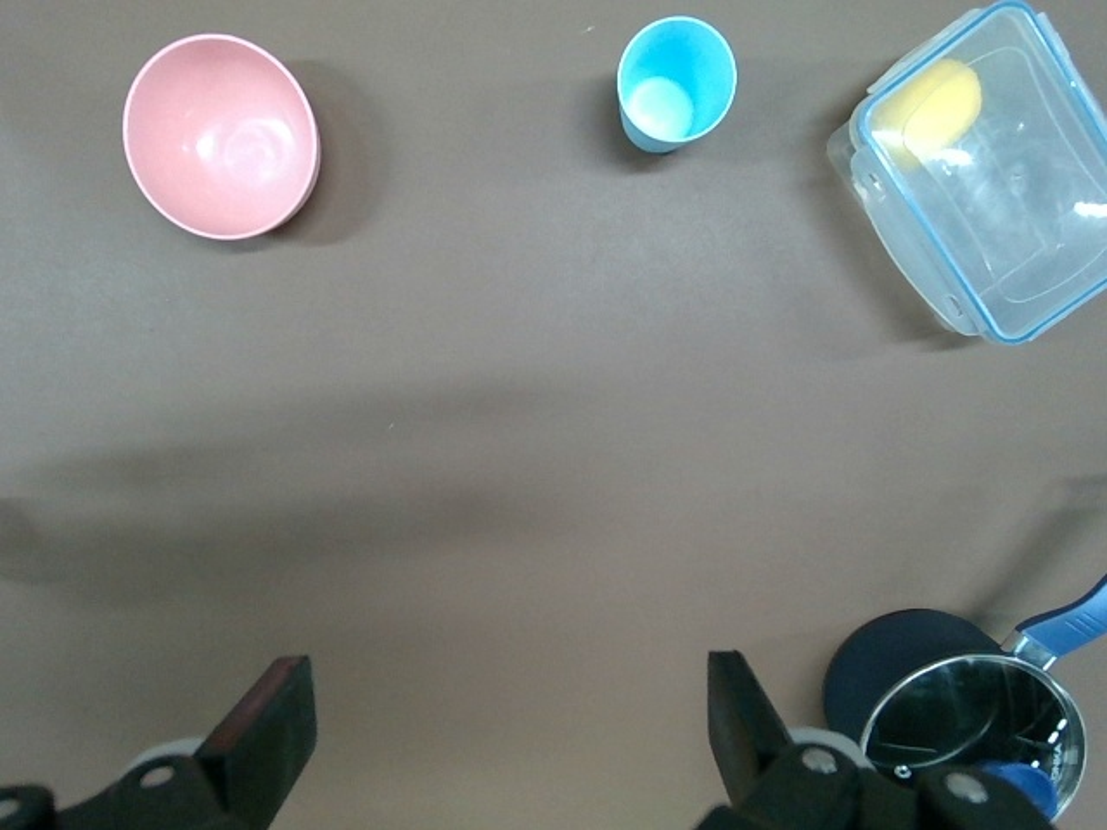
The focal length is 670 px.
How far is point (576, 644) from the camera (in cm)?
57.6
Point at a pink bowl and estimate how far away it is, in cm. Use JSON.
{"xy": [220, 137], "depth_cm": 49.3}
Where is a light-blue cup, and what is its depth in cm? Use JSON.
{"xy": [678, 70], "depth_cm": 47.8}
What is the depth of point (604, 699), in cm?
58.6
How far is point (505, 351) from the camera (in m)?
0.532
